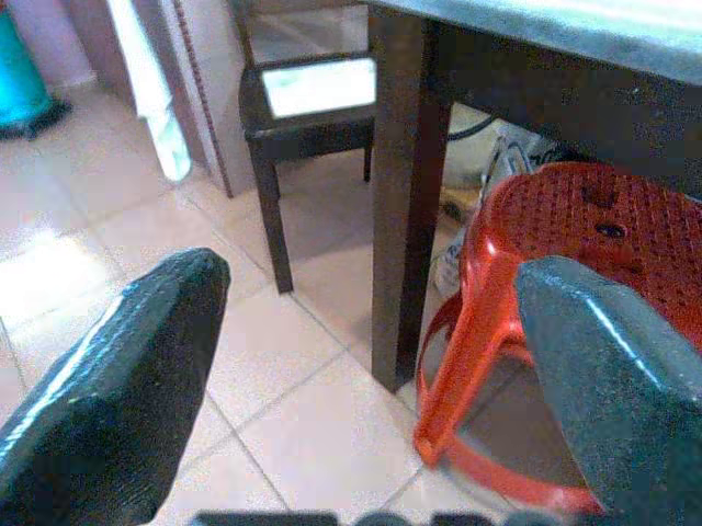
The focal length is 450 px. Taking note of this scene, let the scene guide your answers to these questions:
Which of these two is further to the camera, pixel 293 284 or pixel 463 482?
pixel 293 284

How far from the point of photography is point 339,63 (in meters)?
1.006

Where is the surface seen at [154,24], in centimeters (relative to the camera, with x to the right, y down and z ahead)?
(-48.2, -56.3, 109.7)

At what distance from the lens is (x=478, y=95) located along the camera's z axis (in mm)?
390

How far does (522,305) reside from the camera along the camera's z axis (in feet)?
0.333

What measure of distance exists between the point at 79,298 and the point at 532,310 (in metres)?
1.193

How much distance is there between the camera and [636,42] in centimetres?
24.9

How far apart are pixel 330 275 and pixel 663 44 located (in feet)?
2.927

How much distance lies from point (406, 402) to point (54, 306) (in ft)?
2.775

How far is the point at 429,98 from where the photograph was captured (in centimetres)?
44.2

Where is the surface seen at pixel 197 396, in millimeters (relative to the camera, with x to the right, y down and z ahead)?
(-29, 27, 84)

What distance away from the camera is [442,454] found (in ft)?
2.328

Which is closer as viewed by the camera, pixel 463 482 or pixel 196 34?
pixel 463 482

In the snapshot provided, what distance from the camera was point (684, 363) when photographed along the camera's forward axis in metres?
0.061

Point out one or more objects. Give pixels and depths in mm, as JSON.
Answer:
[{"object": "table leg", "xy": [400, 197], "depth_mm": 534}, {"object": "red plastic stool", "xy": [485, 301], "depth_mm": 508}]

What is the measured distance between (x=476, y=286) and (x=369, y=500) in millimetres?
442

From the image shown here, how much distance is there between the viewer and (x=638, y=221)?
51.1cm

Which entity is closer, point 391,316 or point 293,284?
point 391,316
